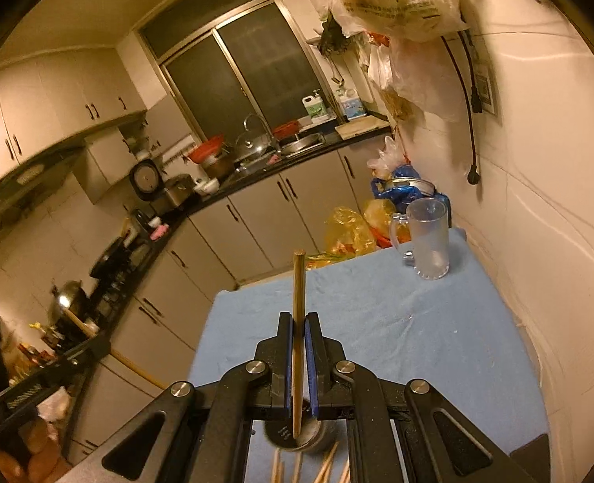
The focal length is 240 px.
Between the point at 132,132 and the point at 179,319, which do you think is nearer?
the point at 179,319

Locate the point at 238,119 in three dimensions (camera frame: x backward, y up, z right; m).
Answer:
(-1.742, 0.995, -0.466)

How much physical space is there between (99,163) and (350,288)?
162.6 centimetres

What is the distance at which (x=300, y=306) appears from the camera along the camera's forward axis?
0.113 metres

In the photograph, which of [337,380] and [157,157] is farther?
[157,157]

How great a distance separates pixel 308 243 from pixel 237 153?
3.075 ft

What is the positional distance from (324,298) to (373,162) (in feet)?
2.916

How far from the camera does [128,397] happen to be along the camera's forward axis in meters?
0.683

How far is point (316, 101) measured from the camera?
1.586 meters

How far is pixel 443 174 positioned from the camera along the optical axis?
2.420 feet

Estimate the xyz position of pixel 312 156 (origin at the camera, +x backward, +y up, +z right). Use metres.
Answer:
(-1.309, 0.485, 0.090)

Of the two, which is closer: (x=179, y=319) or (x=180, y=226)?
(x=179, y=319)

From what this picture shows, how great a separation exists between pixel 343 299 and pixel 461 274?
0.868ft

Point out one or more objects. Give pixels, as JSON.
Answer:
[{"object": "window", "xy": [244, 72]}]

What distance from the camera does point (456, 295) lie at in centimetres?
38.0

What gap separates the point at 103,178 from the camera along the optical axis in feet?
3.750

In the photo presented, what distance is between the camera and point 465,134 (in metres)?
0.477

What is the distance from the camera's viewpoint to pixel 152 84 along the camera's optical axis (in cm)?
142.0
